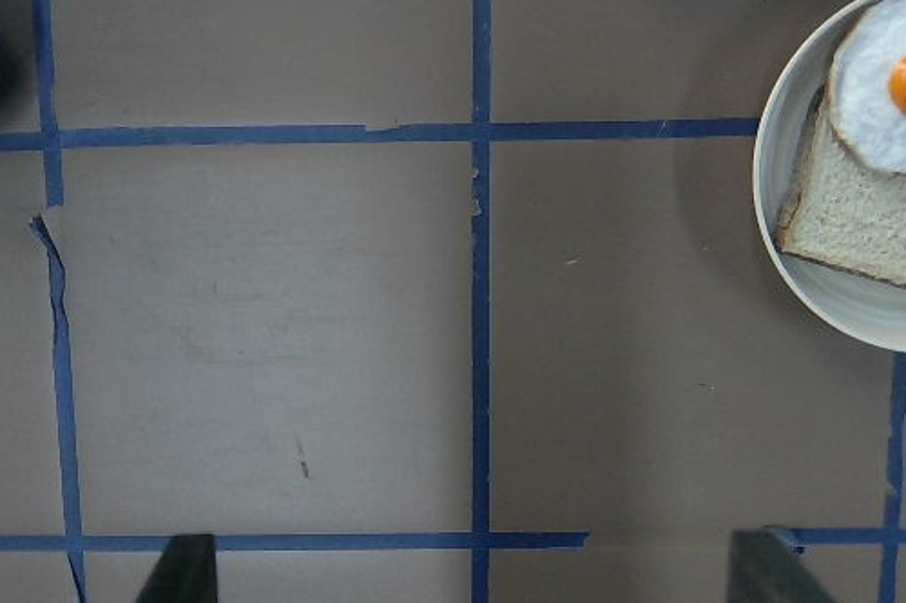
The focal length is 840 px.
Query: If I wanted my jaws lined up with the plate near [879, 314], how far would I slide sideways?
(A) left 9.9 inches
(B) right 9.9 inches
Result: B
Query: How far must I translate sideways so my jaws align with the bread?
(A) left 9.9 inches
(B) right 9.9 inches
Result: B
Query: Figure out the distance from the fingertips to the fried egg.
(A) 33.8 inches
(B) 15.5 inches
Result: B
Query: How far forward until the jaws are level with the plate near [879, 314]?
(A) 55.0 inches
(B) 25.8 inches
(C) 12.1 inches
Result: C
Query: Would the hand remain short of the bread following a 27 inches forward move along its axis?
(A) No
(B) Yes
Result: A
